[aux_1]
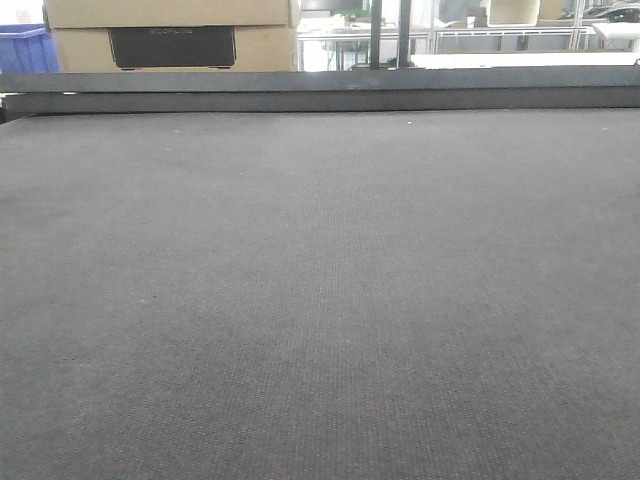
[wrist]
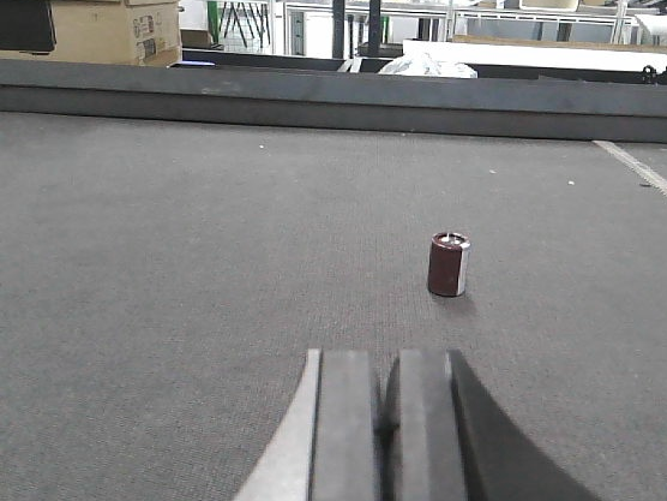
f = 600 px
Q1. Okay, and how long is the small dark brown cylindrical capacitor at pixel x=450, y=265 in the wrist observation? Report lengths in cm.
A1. Roughly 5.0 centimeters.

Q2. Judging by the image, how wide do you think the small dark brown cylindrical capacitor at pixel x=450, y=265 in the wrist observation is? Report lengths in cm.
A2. Roughly 2.9 centimeters.

